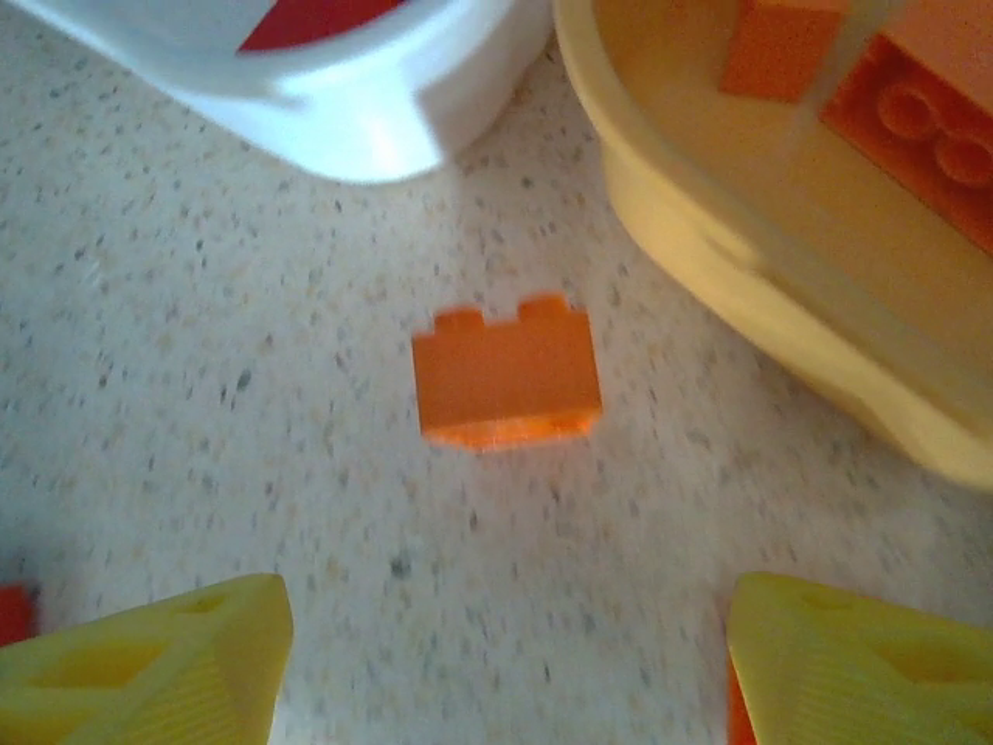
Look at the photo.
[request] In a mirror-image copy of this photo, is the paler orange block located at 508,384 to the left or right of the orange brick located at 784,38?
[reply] Right
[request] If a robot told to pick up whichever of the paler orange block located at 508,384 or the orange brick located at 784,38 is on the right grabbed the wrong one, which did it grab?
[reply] The paler orange block
